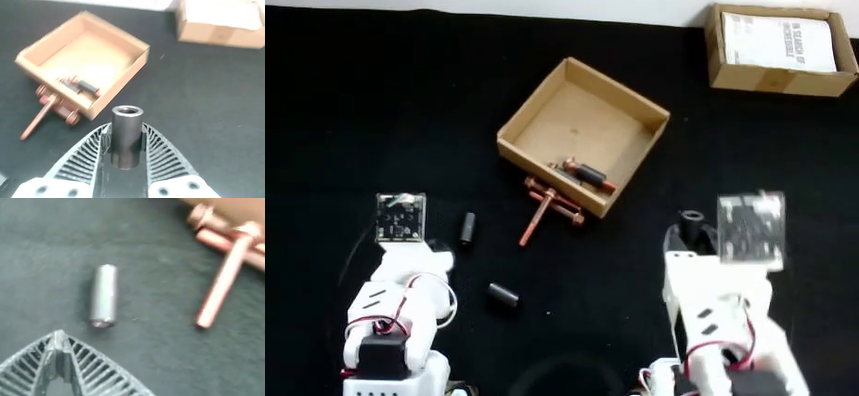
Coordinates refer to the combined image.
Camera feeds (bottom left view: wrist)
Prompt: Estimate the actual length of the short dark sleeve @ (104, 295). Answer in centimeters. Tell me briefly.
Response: The true length of the short dark sleeve @ (104, 295), not its pixel size, is 4.0 cm.

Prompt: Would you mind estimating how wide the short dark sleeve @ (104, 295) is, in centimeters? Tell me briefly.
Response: A gripper closing on the short dark sleeve @ (104, 295) needs an opening of about 1.6 cm.

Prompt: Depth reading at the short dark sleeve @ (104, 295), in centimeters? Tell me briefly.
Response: From the viewpoint of this photo, the short dark sleeve @ (104, 295) is 18.2 cm away.

